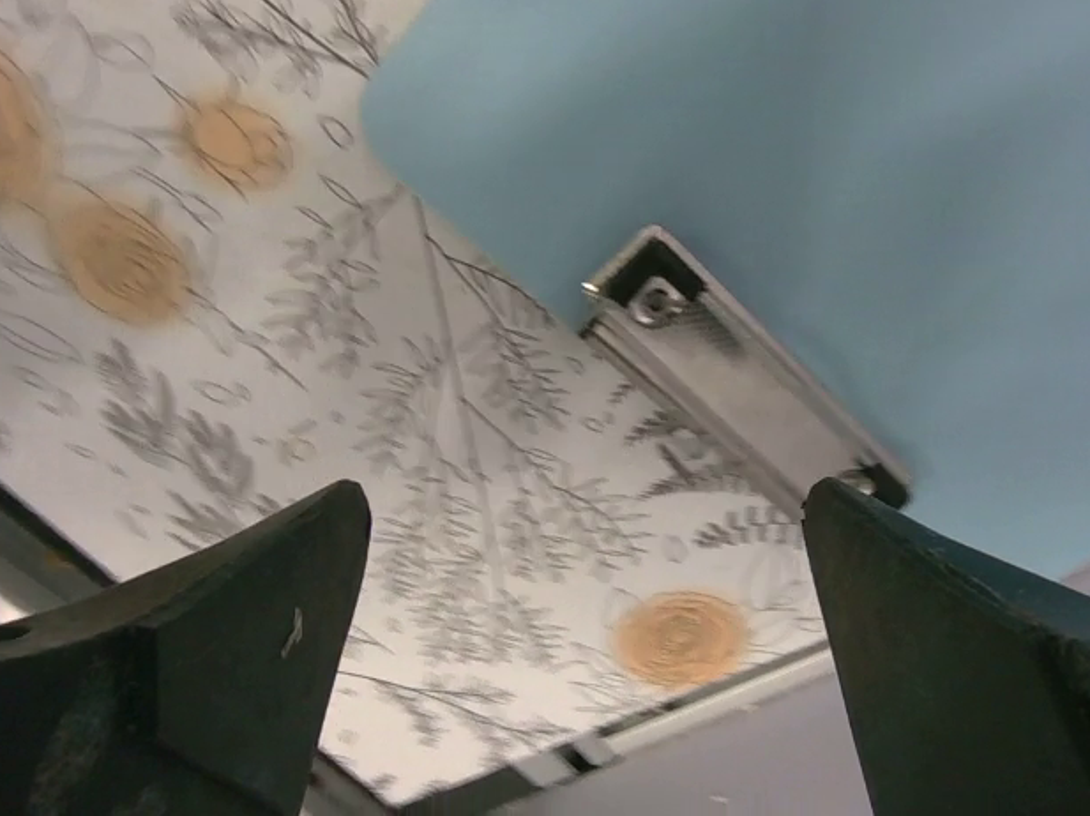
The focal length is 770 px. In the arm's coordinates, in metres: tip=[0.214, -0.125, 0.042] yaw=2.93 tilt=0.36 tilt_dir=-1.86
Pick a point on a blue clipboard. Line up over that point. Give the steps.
Blue clipboard: pixel (926, 163)
Spot straight below the gripper: (581, 394)
Error right in the image ≈ 0.072 m
Error up in the image ≈ 0.053 m
Image right, in the arm's axes = (cos(yaw), sin(yaw)) = (cos(2.93), sin(2.93)) = (-0.978, 0.210)
Image up, in the arm's axes = (-sin(yaw), cos(yaw)) = (-0.210, -0.978)
Move = error right × image right + error up × image up = 0.072 × (-0.978, 0.210) + 0.053 × (-0.210, -0.978) = (-0.082, -0.037) m
Target = tip + move = (0.214, -0.125) + (-0.082, -0.037) = (0.132, -0.162) m
Distance to move = √((-0.082)² + (-0.037)²) = 0.090 m
Lined up already (within 0.02 m)? 0.090 ≥ 0.02, so no
